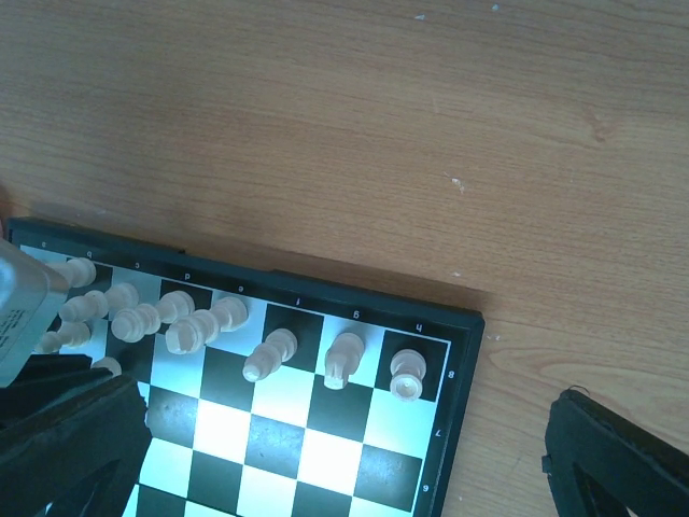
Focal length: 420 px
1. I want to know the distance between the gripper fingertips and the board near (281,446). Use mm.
around 155 millimeters
